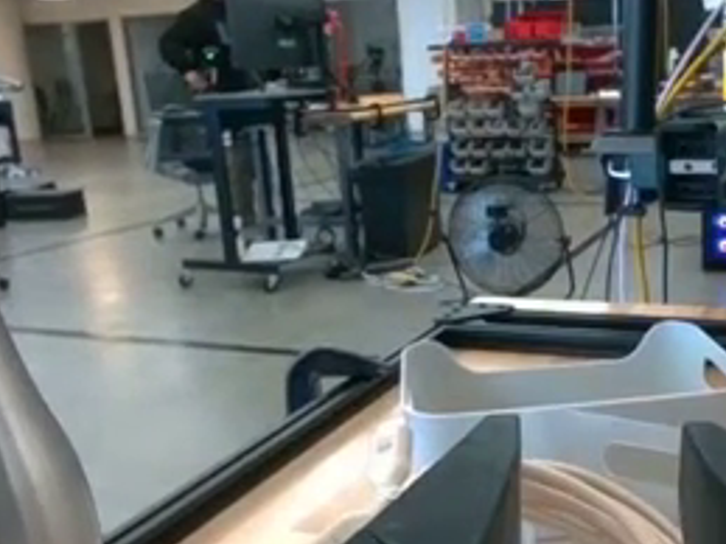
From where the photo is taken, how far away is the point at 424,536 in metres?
0.074

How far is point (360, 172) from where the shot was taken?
4.614 meters

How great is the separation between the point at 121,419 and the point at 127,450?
25.3 centimetres

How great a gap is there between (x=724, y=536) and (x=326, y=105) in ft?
15.164

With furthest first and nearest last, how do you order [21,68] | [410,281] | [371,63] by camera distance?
[21,68]
[371,63]
[410,281]

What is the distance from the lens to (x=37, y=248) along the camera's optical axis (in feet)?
18.784

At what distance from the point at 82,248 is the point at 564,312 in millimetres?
5131

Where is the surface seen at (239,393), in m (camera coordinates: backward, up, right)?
(-3.186, -0.416, -0.401)

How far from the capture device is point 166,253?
5.387m

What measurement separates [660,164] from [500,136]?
432.3 cm

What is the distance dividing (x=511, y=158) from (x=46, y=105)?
3213 mm

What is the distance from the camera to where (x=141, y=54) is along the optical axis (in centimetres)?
605.7

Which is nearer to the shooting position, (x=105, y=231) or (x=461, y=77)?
(x=461, y=77)

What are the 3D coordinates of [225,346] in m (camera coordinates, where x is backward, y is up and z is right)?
(-3.729, -0.296, -0.522)

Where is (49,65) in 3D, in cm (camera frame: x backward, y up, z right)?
(-624.6, 131.0, -195.6)

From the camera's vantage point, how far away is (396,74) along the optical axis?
550.0 centimetres

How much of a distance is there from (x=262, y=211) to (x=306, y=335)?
4.138 ft

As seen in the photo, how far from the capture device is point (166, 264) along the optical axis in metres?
5.188

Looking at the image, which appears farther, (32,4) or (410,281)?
(32,4)

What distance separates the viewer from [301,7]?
422.8 centimetres

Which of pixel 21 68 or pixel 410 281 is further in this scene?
pixel 21 68

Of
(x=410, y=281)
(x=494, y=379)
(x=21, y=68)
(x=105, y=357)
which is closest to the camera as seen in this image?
(x=494, y=379)

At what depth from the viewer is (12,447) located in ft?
0.826
